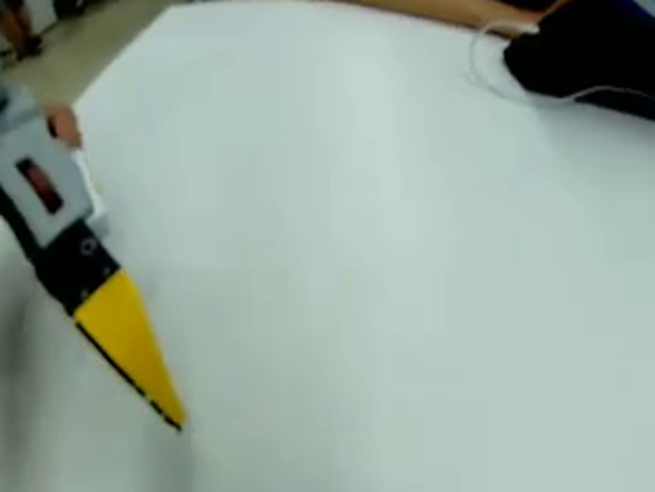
In this image, which is closer: point (597, 212) or point (233, 26)? Point (597, 212), it seems.
In this image, which is closer: point (195, 262) or point (473, 174)? Point (195, 262), it seems.
In this image, which is closer: point (151, 155) or point (375, 13)? Point (151, 155), it seems.
What's the distance from my viewpoint to point (628, 168)? Report lengths in centimeters. That's 31.7 cm.
Taking depth into account, what's the distance between point (195, 262) and point (628, 168)? Report lengths in centimeters. Best guess: 35.1 cm.
What is the Euclidean distance between point (473, 174) and point (151, 155)? Report lengths in centimeters. approx 21.3 cm
